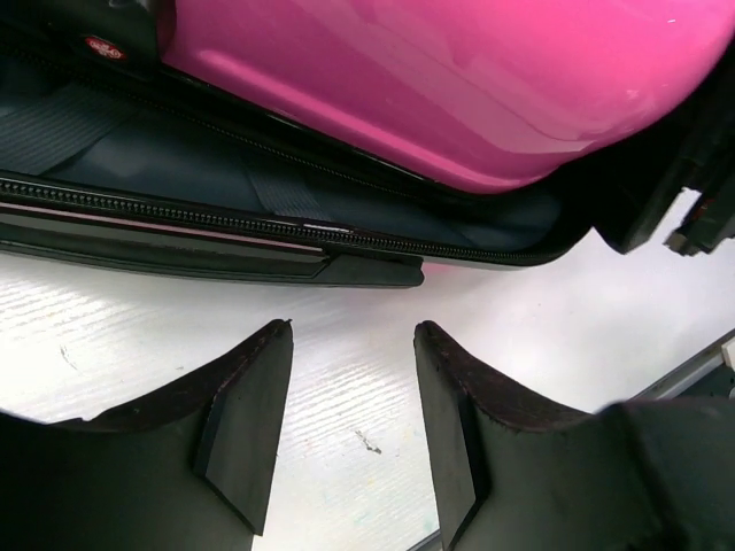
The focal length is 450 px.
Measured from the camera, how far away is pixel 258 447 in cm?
11.2

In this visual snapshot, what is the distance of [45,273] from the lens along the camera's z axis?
0.22 m

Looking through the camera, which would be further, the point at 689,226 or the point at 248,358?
the point at 689,226

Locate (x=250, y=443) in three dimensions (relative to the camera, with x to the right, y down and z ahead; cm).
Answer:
(-2.8, 3.7, 10.4)

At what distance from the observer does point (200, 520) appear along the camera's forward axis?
0.08m

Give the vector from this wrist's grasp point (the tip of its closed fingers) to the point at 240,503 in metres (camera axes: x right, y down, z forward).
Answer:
(-0.022, 0.031, -0.054)

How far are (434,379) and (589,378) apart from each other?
0.32 m

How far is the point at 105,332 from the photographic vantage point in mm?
232

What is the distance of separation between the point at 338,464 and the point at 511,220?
178mm

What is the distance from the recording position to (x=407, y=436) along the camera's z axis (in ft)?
0.98

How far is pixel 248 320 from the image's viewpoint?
0.26 m

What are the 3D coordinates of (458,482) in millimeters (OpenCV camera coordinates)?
(16, 37, 83)

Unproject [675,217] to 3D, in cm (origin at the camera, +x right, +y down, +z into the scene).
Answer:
(31.2, -6.6, 45.5)

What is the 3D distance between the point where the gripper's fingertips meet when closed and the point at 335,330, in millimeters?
139

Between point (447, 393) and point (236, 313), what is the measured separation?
19.3 cm

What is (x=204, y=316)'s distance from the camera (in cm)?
25.4

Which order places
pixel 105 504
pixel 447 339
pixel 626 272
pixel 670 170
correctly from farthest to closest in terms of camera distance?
pixel 626 272
pixel 670 170
pixel 447 339
pixel 105 504

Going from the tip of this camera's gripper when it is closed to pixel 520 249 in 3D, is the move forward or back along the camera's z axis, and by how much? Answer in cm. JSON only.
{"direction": "forward", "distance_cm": 6.5}

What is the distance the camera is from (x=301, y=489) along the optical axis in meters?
0.27

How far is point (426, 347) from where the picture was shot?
0.13 metres

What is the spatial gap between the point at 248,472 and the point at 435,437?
0.151 feet

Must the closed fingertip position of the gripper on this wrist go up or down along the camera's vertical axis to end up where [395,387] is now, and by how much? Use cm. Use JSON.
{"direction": "down", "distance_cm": 5.4}

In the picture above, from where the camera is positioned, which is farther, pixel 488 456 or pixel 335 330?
pixel 335 330

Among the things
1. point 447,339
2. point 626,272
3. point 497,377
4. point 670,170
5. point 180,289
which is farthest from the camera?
point 626,272

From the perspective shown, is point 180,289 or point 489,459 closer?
point 489,459
